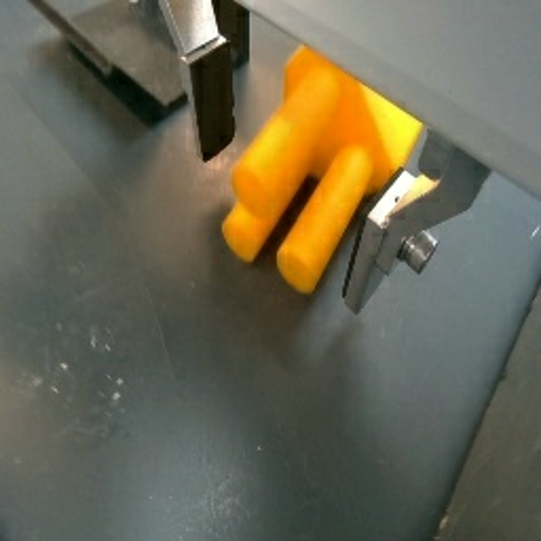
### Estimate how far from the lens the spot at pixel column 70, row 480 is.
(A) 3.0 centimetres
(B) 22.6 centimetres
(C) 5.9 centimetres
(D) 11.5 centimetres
D

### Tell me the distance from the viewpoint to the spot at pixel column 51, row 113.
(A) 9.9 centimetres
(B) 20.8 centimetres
B

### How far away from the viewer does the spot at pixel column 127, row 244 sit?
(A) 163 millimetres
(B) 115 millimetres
A

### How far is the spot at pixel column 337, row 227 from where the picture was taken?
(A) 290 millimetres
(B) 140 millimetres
B

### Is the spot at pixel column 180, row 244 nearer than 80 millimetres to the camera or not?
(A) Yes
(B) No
B

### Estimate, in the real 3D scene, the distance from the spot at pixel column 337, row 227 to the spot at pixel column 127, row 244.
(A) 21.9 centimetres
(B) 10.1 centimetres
B

